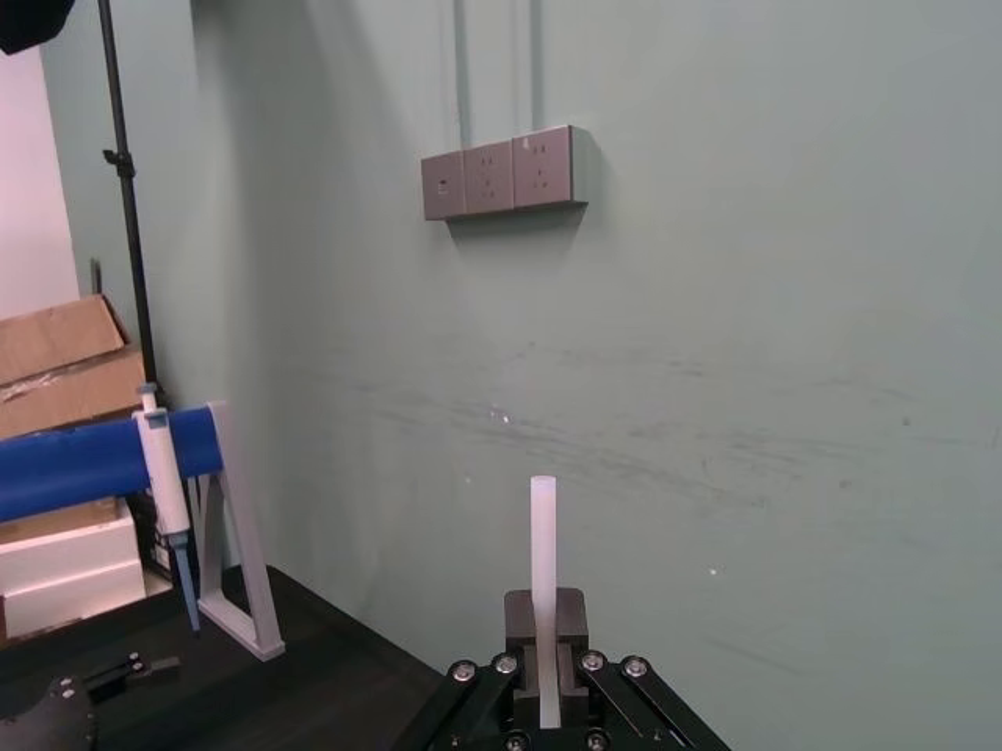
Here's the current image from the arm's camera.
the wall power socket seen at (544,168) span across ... 8.4 centimeters
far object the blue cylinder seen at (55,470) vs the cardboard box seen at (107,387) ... the cardboard box
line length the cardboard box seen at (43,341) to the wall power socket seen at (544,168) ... 147.1 centimeters
